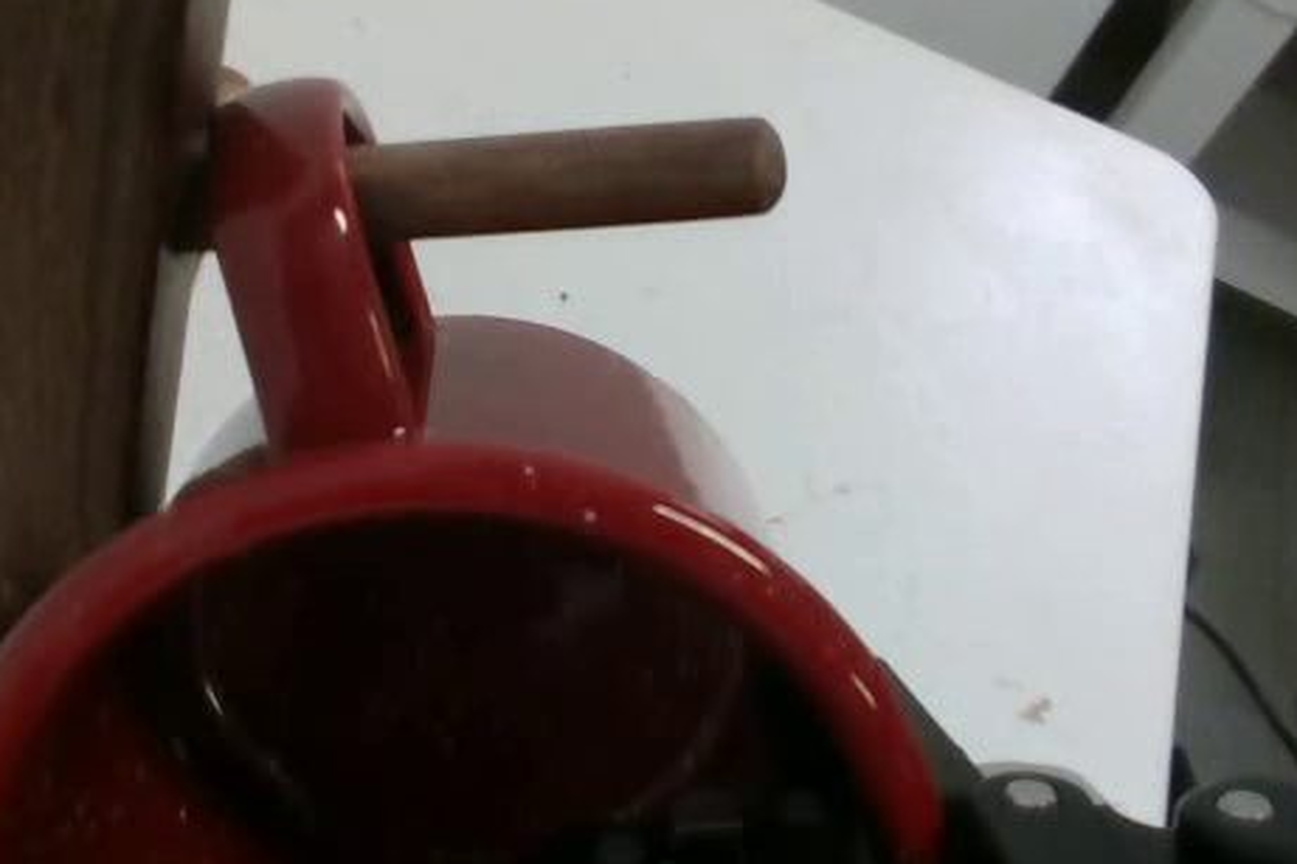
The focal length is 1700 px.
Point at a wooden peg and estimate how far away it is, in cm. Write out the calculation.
Position in the image: (555, 173)
Opposite edges: (358, 196), (785, 164)
Apparent size = √((785 - 358)² + (196 - 164)²) = 428 px
Physical size ≈ 4.0 cm
Distance = focal length × physical size / apparent size = 1700 × 4.0 / 428 = 15.9 cm
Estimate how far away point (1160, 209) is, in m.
0.64
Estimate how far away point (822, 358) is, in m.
0.55
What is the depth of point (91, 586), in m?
0.14
